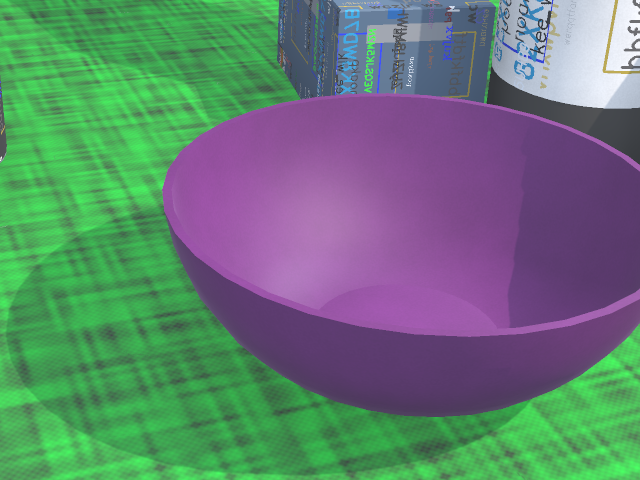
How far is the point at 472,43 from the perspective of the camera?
529mm

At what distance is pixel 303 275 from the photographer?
1.389 feet

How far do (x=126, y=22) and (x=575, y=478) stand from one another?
1.434 ft

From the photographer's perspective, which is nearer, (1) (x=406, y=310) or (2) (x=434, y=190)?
(1) (x=406, y=310)

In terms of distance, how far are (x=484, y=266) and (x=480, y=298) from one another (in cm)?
1.6

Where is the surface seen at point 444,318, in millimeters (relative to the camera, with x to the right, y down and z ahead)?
(45, 28, 410)

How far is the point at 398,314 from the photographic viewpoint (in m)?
0.411

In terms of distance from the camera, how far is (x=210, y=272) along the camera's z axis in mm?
326

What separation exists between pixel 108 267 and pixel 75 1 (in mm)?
324

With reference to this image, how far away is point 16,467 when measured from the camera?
0.337 meters

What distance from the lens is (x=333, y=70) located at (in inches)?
20.58

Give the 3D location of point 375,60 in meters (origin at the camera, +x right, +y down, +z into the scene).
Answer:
(0.025, -0.082, 0.521)

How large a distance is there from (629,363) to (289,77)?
27.7 cm

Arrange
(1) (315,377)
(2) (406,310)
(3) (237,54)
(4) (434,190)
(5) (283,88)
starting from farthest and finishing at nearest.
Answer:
(3) (237,54) > (5) (283,88) > (4) (434,190) > (2) (406,310) > (1) (315,377)

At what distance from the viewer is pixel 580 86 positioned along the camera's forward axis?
0.492 meters

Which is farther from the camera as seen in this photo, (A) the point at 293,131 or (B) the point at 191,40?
(B) the point at 191,40

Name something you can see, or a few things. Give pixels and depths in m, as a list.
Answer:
- bowl (411, 248): 0.440 m

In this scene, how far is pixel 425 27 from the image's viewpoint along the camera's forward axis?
519 millimetres
